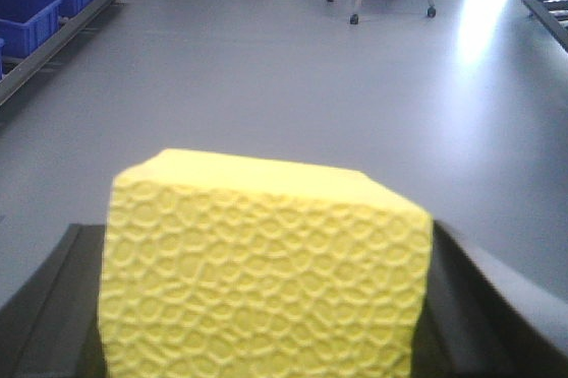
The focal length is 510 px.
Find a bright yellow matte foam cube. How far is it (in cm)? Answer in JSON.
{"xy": [250, 268], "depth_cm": 8.3}
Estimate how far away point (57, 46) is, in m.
2.363
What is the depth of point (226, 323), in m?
0.085
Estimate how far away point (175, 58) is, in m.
2.657
